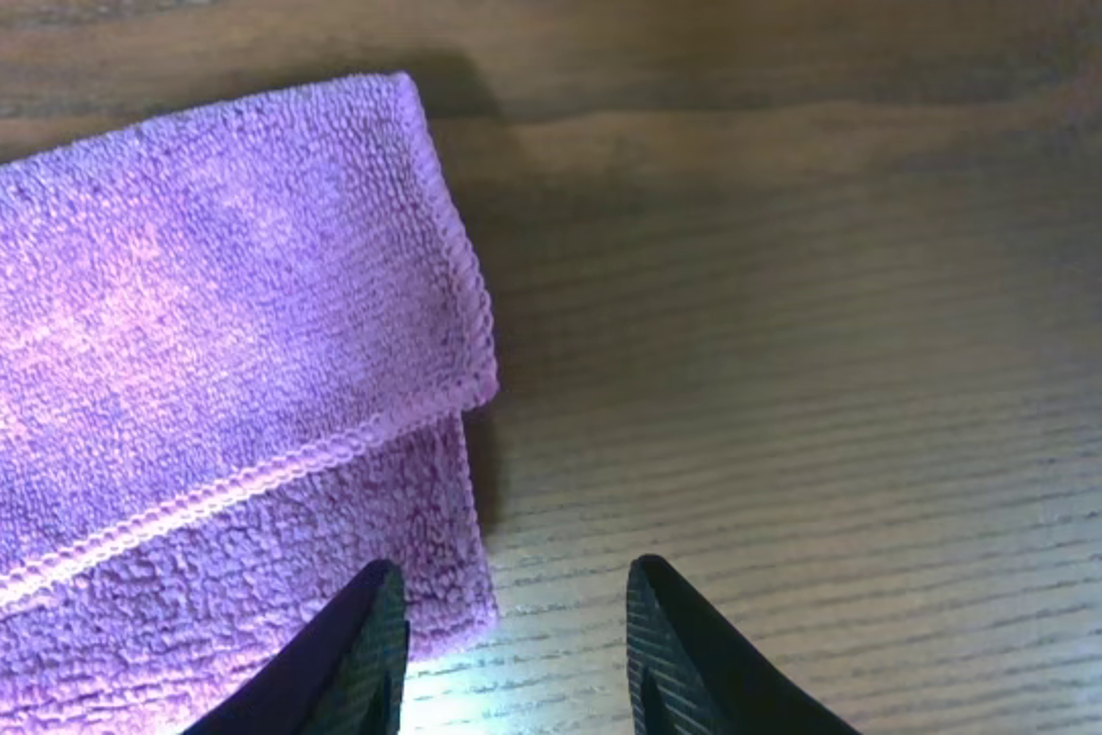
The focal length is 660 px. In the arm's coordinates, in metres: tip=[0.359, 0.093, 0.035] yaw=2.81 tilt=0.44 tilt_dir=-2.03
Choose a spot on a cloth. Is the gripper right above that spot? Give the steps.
Cloth: pixel (180, 364)
Where the gripper would land: (496, 530)
Gap right in the picture ≈ -0.059 m
Gap up in the picture ≈ 0.035 m
Picture right, in the arm's axes = (cos(yaw), sin(yaw)) = (cos(2.81), sin(2.81)) = (-0.946, 0.326)
Picture up, in the arm's axes = (-sin(yaw), cos(yaw)) = (-0.326, -0.946)
Move = gap right * picture right + gap up * picture up = -0.059 * (-0.946, 0.326) + 0.035 * (-0.326, -0.946) = (0.044, -0.052) m
Target = tip + move = (0.359, 0.093) + (0.044, -0.052) = (0.403, 0.041) m
Length of the move = sqrt(0.044^2 + (-0.052)^2) = 0.068 m
Lined up (within 0.02 m)? 0.068 >= 0.02, so no
